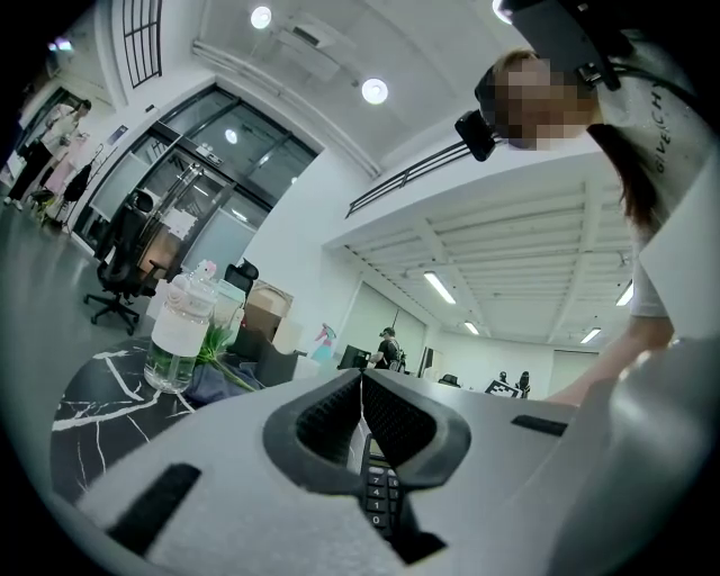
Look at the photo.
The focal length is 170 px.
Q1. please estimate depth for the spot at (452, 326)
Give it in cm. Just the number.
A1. 550

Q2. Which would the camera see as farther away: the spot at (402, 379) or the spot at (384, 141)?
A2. spot at (384, 141)

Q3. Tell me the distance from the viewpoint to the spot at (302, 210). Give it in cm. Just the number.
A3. 313

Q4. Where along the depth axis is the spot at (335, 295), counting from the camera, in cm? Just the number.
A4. 358

